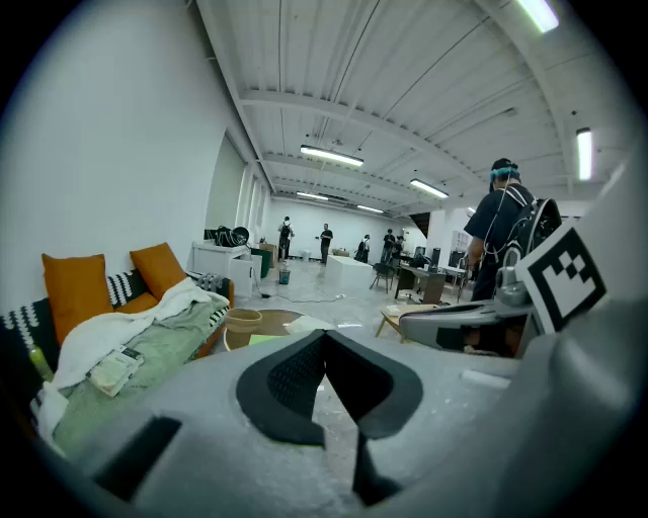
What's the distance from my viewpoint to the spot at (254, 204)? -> 4.2 m, roughly.
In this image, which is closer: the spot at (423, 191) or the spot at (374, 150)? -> The closer one is the spot at (374, 150).
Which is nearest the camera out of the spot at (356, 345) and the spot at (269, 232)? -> The spot at (356, 345) is the nearer one.
